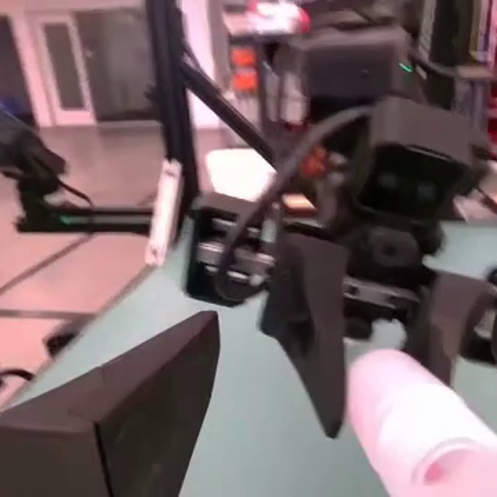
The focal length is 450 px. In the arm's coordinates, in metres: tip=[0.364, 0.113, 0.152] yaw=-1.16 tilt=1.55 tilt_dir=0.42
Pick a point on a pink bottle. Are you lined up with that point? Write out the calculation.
Pink bottle: pixel (438, 454)
Spot straight below the gripper: (358, 444)
Offset right in the picture ≈ 0.018 m
Offset up in the picture ≈ -0.016 m
Picture right, in the arm's axes = (cos(yaw), sin(yaw)) = (cos(-1.16), sin(-1.16)) = (0.399, -0.917)
Picture up, in the arm's axes = (-sin(yaw), cos(yaw)) = (0.917, 0.399)
Move = offset right × picture right + offset up × picture up = 0.018 × (0.399, -0.917) + (-0.016) × (0.917, 0.399) = (-0.007, -0.023) m
New position = tip + move = (0.364, 0.113) + (-0.007, -0.023) = (0.357, 0.090) m
Length of the move = √((-0.007)² + (-0.023)²) = 0.024 m
Lined up (within 0.02 m)? 0.024 ≥ 0.02, so no
